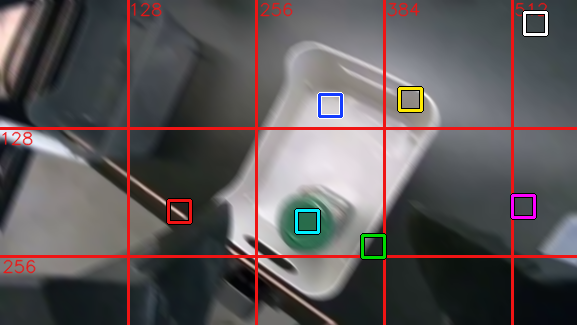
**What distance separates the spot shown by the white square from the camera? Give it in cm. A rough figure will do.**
28

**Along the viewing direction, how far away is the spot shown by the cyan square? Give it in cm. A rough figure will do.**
22

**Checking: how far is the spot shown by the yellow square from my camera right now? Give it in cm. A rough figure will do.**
25

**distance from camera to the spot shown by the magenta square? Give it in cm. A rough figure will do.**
28

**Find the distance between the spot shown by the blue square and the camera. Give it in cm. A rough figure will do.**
33

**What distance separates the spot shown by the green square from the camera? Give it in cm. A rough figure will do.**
32

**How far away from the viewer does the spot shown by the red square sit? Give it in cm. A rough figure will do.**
39

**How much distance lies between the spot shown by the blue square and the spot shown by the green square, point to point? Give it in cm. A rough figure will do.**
16

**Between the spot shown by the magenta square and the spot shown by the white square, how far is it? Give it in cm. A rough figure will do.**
17

